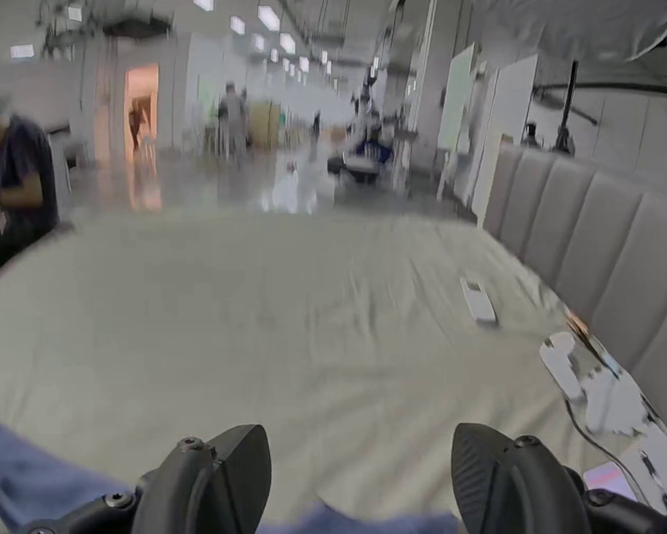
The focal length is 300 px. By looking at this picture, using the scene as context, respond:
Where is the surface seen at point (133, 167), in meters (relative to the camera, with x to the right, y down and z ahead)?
(-4.218, -2.178, 5.221)

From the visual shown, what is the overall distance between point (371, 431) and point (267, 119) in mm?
7046

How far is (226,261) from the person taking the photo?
2.174ft

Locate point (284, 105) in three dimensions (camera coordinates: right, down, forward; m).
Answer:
(-1.166, -3.687, 6.154)

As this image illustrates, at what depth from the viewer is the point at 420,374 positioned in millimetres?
388

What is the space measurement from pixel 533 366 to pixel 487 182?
3.007 metres

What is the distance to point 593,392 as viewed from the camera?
0.310 metres

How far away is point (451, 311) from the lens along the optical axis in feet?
1.752

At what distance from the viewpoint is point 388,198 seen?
353.4cm

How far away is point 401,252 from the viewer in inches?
30.45

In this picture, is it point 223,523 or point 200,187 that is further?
point 200,187

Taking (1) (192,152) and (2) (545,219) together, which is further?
(1) (192,152)

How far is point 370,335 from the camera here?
0.463m

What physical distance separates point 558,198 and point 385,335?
23.53 inches

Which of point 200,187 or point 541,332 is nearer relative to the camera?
point 541,332

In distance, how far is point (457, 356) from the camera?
0.423m

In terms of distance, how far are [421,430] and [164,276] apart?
57.3 centimetres
